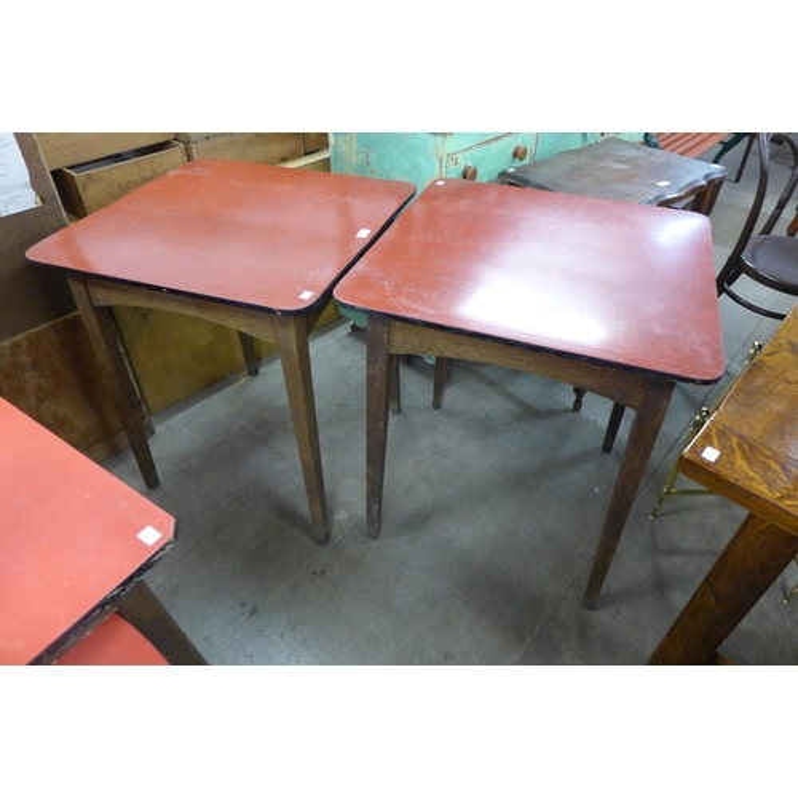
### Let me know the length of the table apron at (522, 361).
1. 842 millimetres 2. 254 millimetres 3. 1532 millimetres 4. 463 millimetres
4. 463 millimetres

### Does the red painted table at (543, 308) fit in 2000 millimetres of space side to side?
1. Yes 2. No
1. Yes

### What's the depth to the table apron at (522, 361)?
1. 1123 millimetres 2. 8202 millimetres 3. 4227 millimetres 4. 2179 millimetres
1. 1123 millimetres

